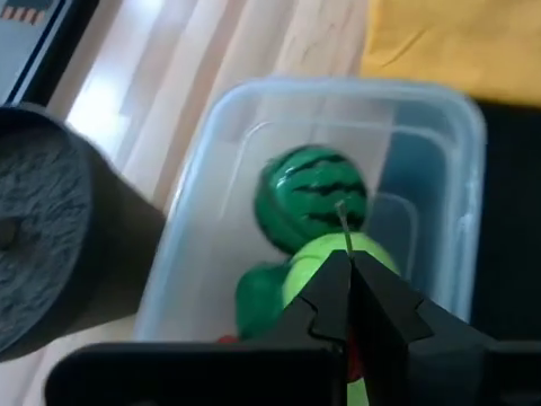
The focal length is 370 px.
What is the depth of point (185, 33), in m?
0.297
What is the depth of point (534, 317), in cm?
18.8
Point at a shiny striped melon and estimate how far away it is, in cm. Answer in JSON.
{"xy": [310, 192], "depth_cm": 17.3}
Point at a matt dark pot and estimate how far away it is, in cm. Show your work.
Pixel: (27, 238)
Edge pixels: (61, 124), (61, 336)
Size in pixels = 336 - 124 = 212 px
Physical size ~ 10.0 cm
Distance from the camera = focal length * physical size / size in pixels = 370 * 10.0 / 212 = 17.5 cm
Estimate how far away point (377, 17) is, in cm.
26.4
